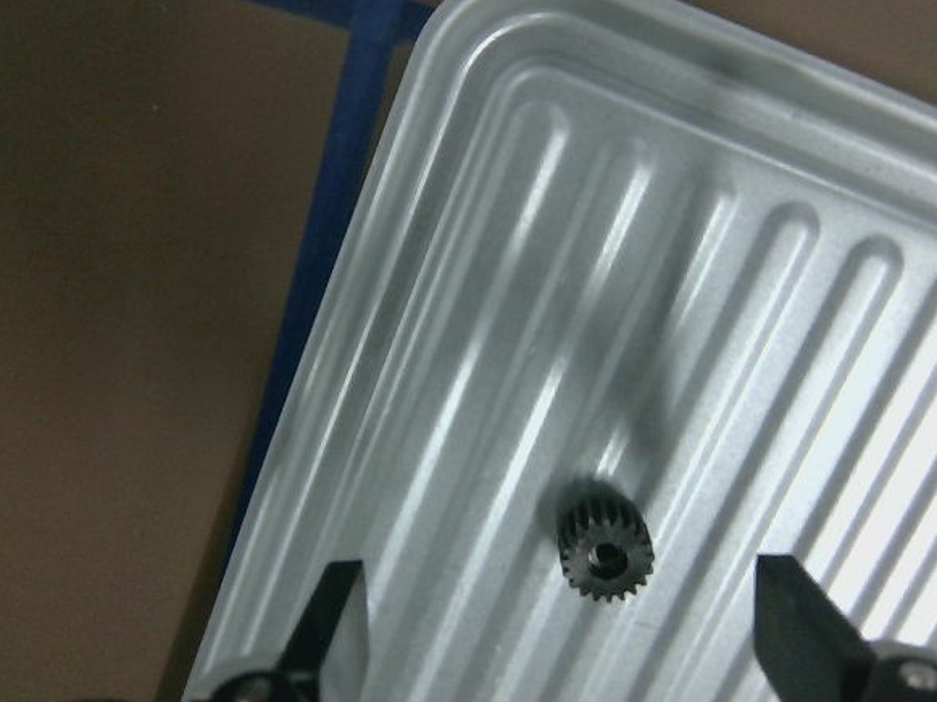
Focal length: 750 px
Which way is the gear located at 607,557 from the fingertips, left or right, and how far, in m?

right by 0.012 m

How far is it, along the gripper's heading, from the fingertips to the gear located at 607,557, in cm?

approximately 1.1 cm

